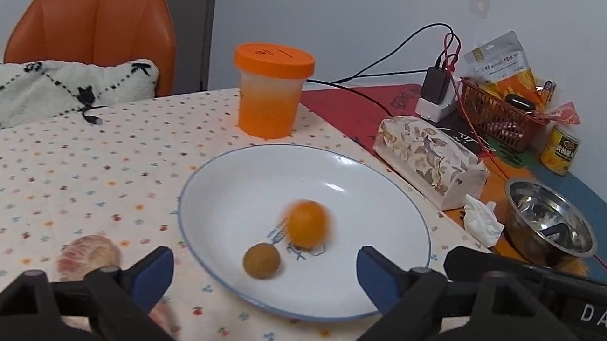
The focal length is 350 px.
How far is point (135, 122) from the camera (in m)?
0.449
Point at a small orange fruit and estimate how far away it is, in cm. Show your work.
Pixel: (307, 221)
Opposite edges: (308, 200), (308, 249)
Span in the image = 249 - 200 = 49 px
Real span: about 4.1 cm
Depth = focal length * real span / span in the image = 350 * 4.1 / 49 = 29.3 cm
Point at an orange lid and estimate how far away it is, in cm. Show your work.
Pixel: (276, 61)
Opposite edges: (235, 55), (314, 67)
Span in the image = sqrt((314 - 235)^2 + (67 - 55)^2) = 80 px
Real span: about 9.8 cm
Depth = focal length * real span / span in the image = 350 * 9.8 / 80 = 42.9 cm
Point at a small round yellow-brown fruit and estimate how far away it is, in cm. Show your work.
Pixel: (261, 261)
Opposite edges: (246, 271), (277, 250)
Span in the image = sqrt((277 - 246)^2 + (271 - 250)^2) = 37 px
Real span: about 2.8 cm
Depth = focal length * real span / span in the image = 350 * 2.8 / 37 = 26.5 cm
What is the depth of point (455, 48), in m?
0.741
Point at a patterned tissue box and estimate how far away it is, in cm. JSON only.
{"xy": [419, 151], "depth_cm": 38.9}
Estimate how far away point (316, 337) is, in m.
0.222
